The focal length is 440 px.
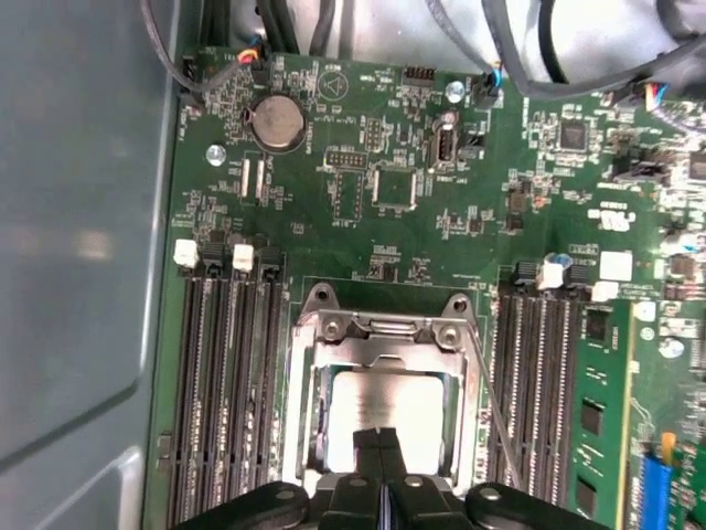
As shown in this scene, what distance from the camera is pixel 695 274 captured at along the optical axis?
18.5cm

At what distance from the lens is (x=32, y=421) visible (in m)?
0.103

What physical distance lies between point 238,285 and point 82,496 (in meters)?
0.083

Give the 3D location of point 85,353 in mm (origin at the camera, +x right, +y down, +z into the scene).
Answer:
(-76, 24, 124)

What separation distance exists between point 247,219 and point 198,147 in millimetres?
35

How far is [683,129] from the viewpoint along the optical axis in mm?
169

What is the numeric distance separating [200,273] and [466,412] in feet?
0.386

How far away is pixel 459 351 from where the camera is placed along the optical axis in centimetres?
17.1

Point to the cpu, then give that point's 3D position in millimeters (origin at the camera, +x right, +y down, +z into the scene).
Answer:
(388, 407), at (15, 53, 167)

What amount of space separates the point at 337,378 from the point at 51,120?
119mm

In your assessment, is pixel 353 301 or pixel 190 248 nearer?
pixel 190 248

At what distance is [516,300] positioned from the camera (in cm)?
17.5

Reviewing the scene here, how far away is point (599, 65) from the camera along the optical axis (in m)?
0.199

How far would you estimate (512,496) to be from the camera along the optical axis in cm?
10.2

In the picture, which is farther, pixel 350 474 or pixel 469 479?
pixel 469 479

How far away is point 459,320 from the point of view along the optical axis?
0.567 ft

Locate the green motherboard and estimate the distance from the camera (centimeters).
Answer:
(365, 166), 17.7 centimeters

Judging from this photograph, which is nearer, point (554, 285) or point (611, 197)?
point (554, 285)

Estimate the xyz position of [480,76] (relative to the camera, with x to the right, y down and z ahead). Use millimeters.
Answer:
(53, -79, 178)
